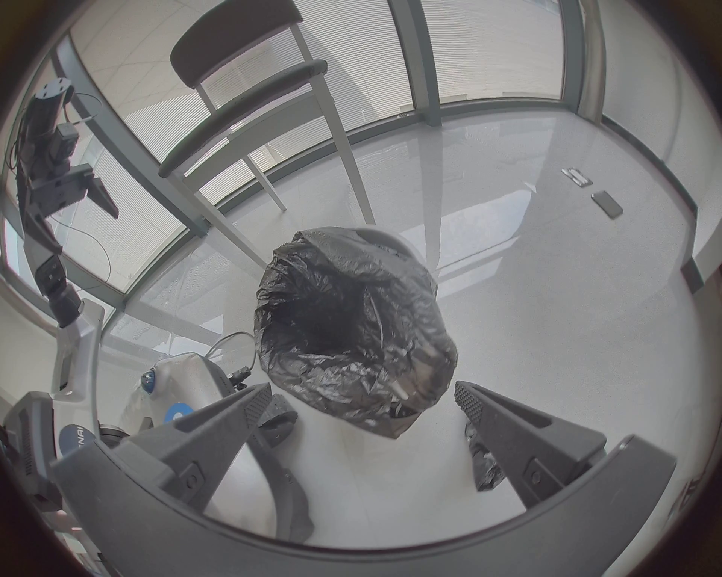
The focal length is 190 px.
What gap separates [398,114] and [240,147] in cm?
103.8

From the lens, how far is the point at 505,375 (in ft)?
1.022

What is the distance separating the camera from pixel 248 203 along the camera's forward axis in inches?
37.51

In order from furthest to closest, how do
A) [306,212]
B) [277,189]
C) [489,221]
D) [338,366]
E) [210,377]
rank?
[277,189], [306,212], [489,221], [210,377], [338,366]

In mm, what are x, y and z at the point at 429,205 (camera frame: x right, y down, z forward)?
(216, -261, 563)

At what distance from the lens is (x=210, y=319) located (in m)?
0.624

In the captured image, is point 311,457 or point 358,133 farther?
point 358,133

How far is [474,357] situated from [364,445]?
11.22 inches

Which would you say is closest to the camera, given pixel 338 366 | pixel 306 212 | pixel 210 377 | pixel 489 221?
pixel 338 366

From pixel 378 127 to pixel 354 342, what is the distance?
1.101m

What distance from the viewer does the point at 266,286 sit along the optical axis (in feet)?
0.854

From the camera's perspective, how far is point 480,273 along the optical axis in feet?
1.383

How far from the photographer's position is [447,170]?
62.4cm

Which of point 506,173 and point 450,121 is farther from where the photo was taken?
point 450,121

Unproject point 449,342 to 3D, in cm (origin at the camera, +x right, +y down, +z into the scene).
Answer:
(7.2, 4.4, 14.6)

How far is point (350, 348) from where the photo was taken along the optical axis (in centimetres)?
27.6

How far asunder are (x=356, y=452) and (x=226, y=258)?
0.879 meters

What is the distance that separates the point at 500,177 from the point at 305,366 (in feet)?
2.667

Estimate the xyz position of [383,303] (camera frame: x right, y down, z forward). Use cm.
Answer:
(2.5, 1.6, 21.2)

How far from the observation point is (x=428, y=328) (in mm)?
148

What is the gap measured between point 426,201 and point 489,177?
271 millimetres

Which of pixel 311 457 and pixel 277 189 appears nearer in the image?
pixel 311 457

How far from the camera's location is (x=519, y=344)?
32.7 centimetres
